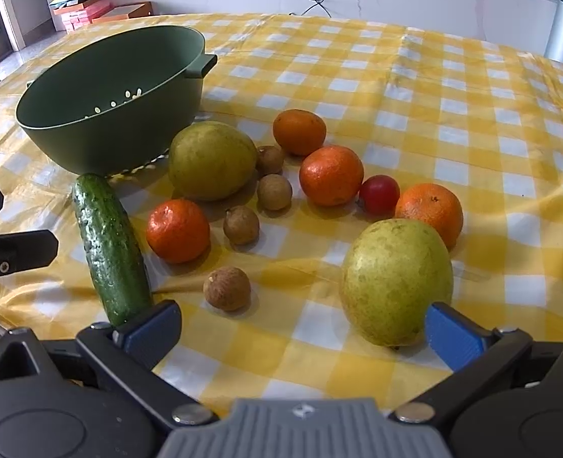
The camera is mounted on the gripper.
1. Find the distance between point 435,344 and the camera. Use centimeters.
11.9
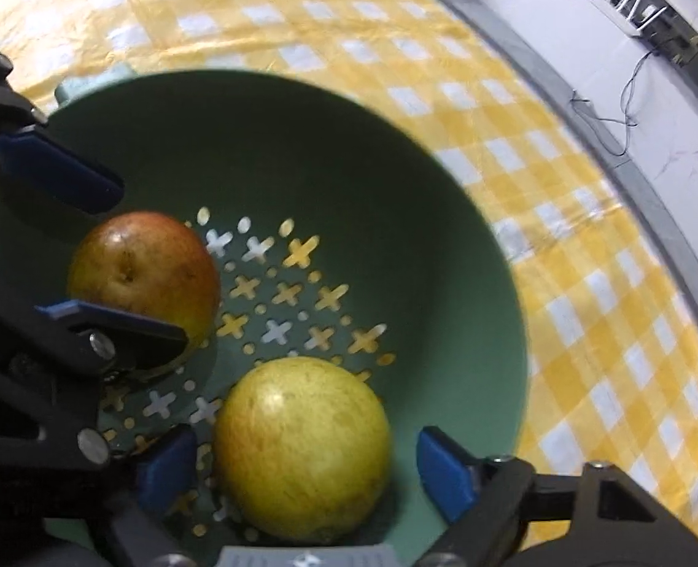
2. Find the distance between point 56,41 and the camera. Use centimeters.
25.1
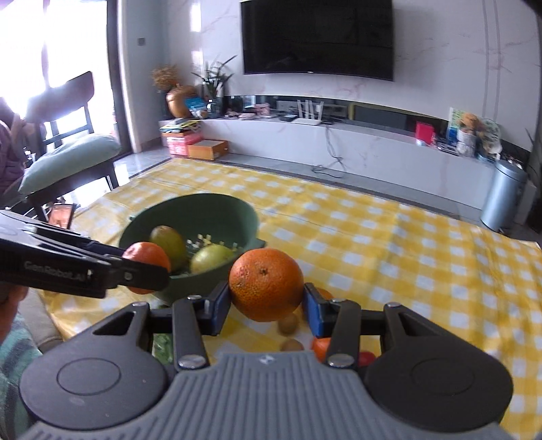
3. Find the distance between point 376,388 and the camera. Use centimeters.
4.3
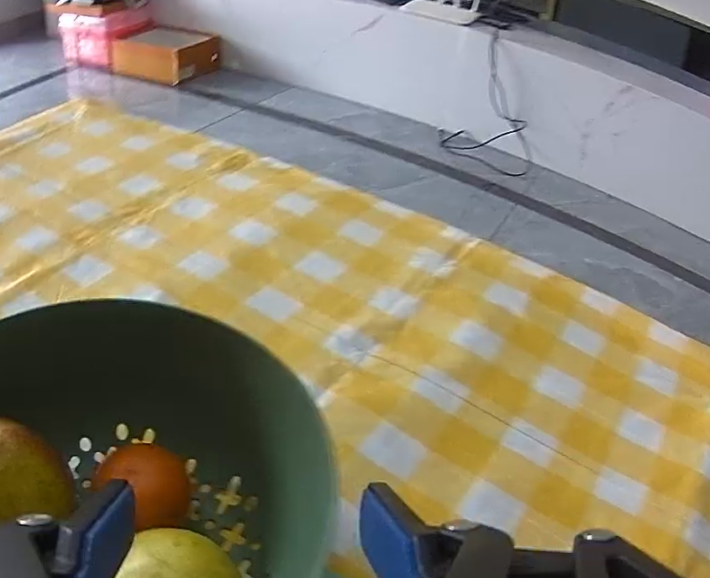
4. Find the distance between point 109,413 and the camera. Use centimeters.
29.7
